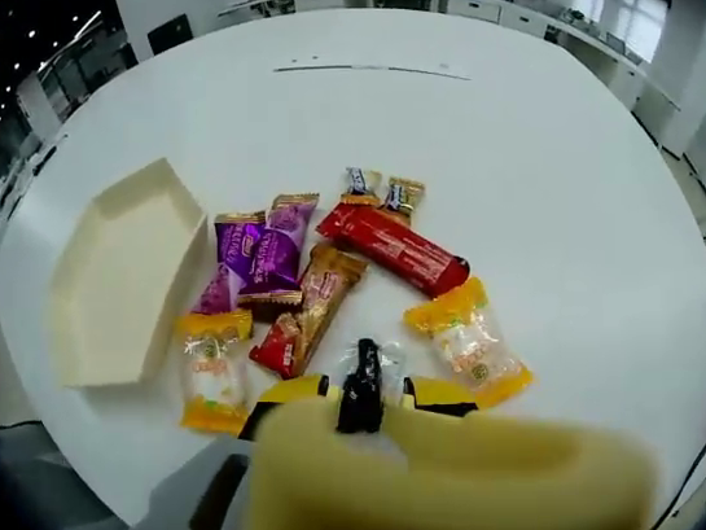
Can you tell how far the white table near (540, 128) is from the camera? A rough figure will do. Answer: 23 centimetres
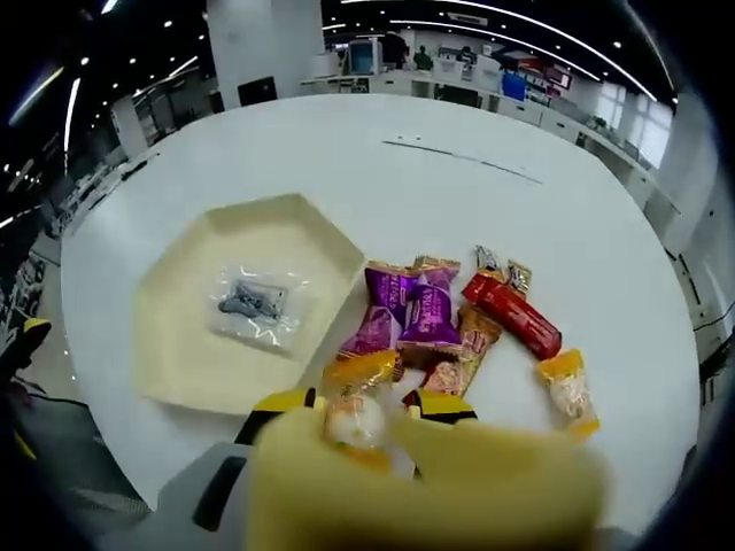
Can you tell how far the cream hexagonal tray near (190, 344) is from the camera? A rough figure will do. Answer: 16 centimetres
